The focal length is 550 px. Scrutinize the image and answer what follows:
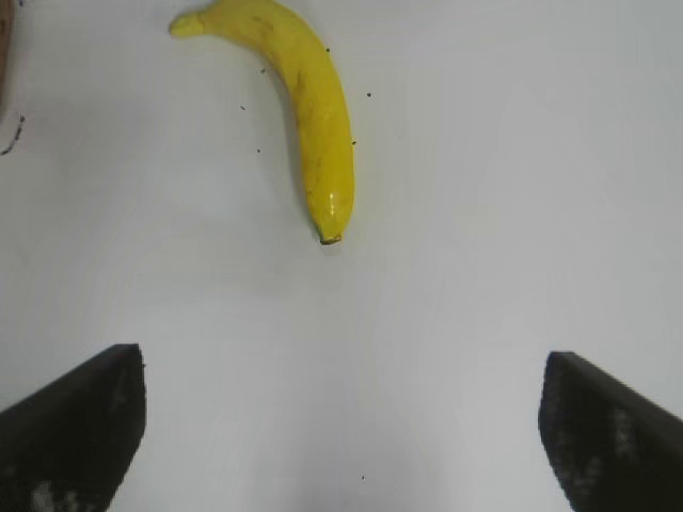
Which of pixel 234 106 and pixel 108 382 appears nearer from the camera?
pixel 108 382

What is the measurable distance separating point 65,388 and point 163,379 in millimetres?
267

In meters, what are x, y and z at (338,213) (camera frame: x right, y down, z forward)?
(-0.004, -0.019, 0.337)

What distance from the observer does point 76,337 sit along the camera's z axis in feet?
1.154

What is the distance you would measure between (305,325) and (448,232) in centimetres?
11.1

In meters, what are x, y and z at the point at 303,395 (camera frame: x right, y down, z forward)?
(-0.026, 0.095, 0.346)

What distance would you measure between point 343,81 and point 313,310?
15.7 centimetres

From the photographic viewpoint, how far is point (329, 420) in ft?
1.127

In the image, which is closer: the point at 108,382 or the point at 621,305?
the point at 108,382

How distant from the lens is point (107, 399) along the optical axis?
103 millimetres

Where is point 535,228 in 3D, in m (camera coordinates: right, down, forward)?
(0.124, -0.010, 0.358)

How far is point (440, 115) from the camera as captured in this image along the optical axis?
37.0 cm

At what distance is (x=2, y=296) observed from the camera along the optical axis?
0.356 m

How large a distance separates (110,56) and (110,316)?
17.8 centimetres

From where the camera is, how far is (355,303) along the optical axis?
13.90 inches

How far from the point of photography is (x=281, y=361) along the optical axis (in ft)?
1.144

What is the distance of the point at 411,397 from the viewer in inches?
13.58

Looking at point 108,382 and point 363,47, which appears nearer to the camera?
point 108,382

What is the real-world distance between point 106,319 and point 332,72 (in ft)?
0.702

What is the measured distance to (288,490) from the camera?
0.339 m

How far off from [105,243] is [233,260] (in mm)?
84
